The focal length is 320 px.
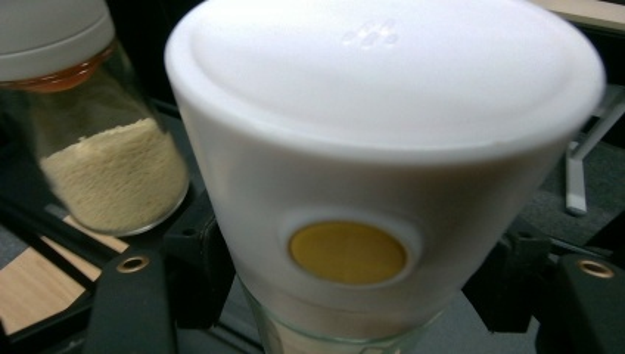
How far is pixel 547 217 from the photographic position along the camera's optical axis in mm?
1340

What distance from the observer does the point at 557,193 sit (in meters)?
1.43

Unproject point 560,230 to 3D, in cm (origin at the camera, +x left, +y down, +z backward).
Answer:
(-101.2, 22.0, -129.3)

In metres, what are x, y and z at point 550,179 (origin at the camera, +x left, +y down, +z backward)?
(-1.116, 0.012, -1.488)

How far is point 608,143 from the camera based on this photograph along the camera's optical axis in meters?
1.66

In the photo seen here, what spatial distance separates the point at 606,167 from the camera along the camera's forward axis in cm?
154.6

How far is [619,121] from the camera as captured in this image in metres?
1.58

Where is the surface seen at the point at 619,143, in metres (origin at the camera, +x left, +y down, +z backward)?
(-1.575, -0.168, -1.631)

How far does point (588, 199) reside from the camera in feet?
4.62

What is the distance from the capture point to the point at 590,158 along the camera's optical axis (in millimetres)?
1583

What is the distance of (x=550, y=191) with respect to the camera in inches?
56.76

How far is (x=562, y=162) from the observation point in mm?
1554
